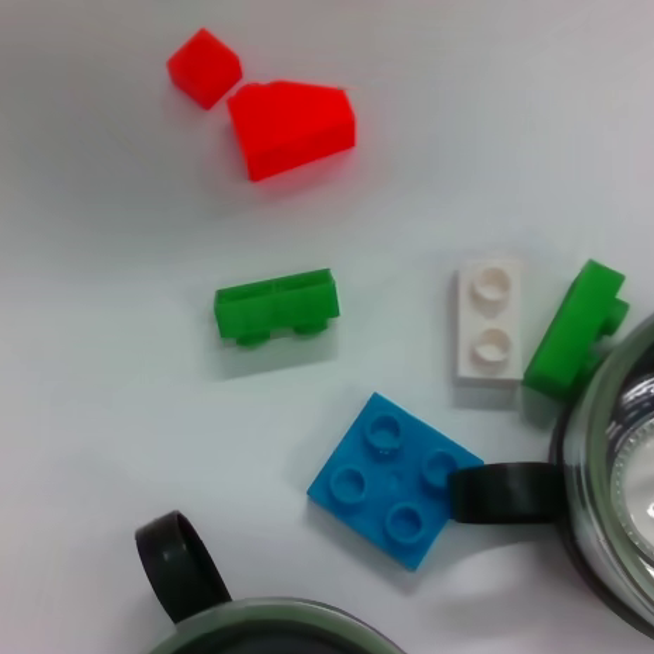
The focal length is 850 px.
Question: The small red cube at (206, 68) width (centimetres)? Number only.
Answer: 2

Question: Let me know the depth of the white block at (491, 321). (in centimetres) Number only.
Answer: 22

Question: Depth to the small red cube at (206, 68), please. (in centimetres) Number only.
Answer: 25

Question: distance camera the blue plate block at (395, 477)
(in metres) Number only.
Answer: 0.21

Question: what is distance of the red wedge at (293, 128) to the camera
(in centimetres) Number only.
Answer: 23

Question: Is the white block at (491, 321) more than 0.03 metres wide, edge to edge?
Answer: nope

